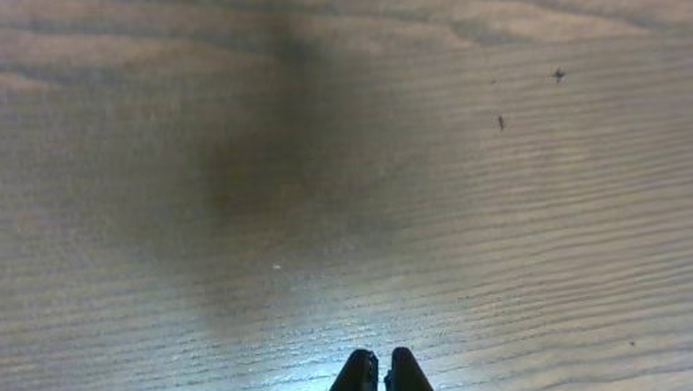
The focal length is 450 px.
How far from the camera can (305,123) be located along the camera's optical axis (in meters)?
0.189

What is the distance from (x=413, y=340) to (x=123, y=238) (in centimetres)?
12.1

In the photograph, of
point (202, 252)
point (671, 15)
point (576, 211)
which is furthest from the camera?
point (671, 15)

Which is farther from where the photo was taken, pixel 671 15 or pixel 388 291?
pixel 671 15

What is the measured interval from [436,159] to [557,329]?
0.093 metres

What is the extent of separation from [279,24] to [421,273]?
0.121m

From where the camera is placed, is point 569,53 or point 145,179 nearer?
point 145,179

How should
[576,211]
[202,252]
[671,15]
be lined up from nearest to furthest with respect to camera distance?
[202,252] → [576,211] → [671,15]

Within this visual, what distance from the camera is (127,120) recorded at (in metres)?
0.180

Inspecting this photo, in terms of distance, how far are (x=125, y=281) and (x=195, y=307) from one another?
0.028 metres

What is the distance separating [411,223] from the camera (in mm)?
189

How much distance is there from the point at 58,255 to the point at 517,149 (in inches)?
7.56

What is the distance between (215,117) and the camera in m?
0.185

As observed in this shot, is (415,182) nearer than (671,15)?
Yes

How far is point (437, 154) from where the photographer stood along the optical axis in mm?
194

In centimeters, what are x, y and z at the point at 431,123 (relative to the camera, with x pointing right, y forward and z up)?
(3.7, 19.6, 3.2)

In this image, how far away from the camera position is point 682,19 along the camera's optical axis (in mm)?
220

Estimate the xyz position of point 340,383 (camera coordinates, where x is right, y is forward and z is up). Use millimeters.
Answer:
(-1, 75, -32)

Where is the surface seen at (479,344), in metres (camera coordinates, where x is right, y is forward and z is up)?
(0.057, 0.186, -0.064)

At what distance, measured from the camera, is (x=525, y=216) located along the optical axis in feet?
0.642

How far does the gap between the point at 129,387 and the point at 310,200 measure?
97 millimetres

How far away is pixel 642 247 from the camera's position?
0.201 m

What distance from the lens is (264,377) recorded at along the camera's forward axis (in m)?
0.174
